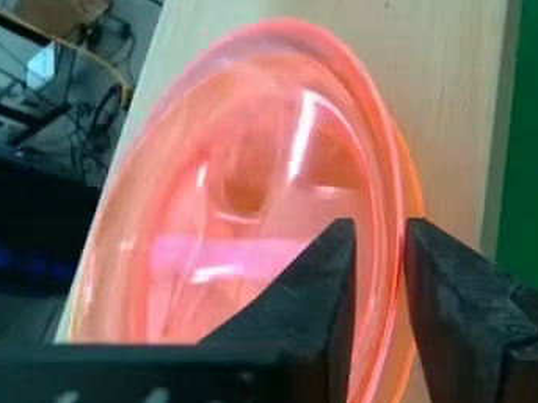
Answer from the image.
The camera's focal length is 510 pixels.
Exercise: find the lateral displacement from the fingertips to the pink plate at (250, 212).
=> 0.041 meters left.
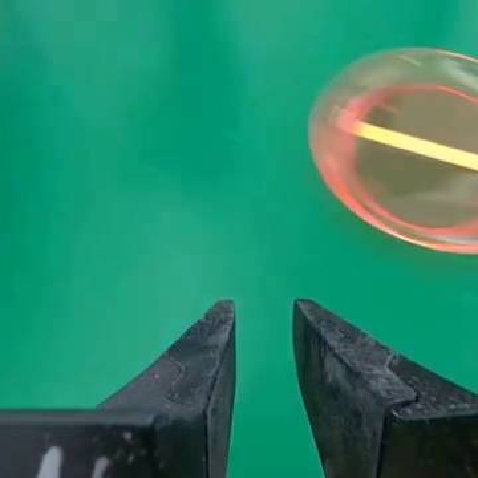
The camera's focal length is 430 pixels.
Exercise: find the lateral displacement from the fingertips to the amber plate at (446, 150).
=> 0.143 meters right.
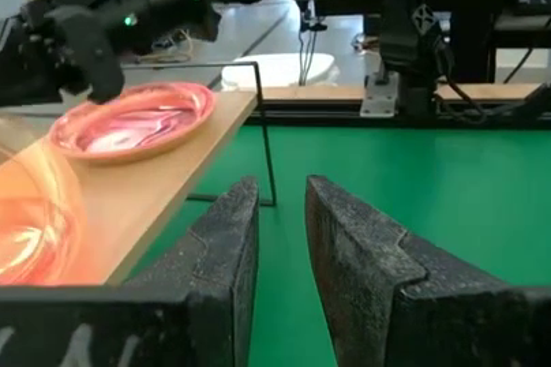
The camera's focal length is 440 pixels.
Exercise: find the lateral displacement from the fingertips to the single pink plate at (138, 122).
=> 0.114 meters left.
